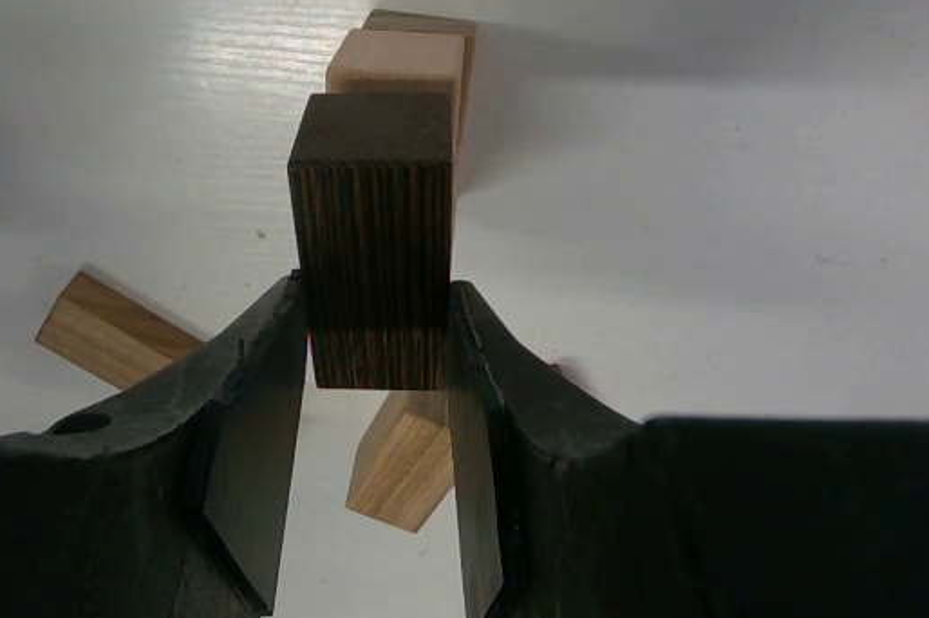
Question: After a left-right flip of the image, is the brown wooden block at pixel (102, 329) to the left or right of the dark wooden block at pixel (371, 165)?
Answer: right

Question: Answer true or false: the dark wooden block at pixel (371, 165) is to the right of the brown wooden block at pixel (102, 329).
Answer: true

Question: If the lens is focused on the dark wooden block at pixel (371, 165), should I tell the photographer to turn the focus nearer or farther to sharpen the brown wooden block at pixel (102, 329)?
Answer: farther

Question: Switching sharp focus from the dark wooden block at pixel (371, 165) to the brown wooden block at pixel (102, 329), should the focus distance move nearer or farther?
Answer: farther

